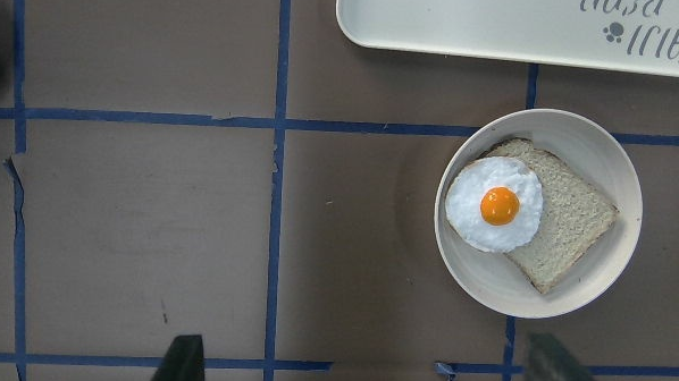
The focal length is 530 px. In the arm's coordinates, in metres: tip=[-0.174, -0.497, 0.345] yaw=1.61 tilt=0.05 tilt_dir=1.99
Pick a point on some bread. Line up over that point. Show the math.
Bread: pixel (579, 213)
Going straight down, the gripper lands at: (316, 187)
Gap right in the image ≈ 0.250 m
Gap up in the image ≈ -0.027 m
Image right, in the arm's axes = (cos(yaw), sin(yaw)) = (cos(1.61), sin(1.61)) = (-0.039, 0.999)
Image up, in the arm's axes = (-sin(yaw), cos(yaw)) = (-0.999, -0.039)
Move = gap right × image right + gap up × image up = 0.250 × (-0.039, 0.999) + (-0.027) × (-0.999, -0.039) = (0.017, 0.251) m
Target = tip + move = (-0.174, -0.497) + (0.017, 0.251) = (-0.157, -0.246) m
Distance to move = √(0.017² + 0.251²) = 0.252 m
Lined up before moving (within 0.02 m)? 0.252 ≥ 0.02, so no
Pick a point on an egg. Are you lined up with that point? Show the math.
Egg: pixel (493, 203)
Going straight down, the gripper lands at: (316, 187)
Gap right in the image ≈ 0.162 m
Gap up in the image ≈ -0.013 m
Image right, in the arm's axes = (cos(yaw), sin(yaw)) = (cos(1.61), sin(1.61)) = (-0.039, 0.999)
Image up, in the arm's axes = (-sin(yaw), cos(yaw)) = (-0.999, -0.039)
Move = gap right × image right + gap up × image up = 0.162 × (-0.039, 0.999) + (-0.013) × (-0.999, -0.039) = (0.007, 0.162) m
Target = tip + move = (-0.174, -0.497) + (0.007, 0.162) = (-0.167, -0.335) m
Distance to move = √(0.007² + 0.162²) = 0.162 m
Lined up (within 0.02 m)? 0.162 ≥ 0.02, so no
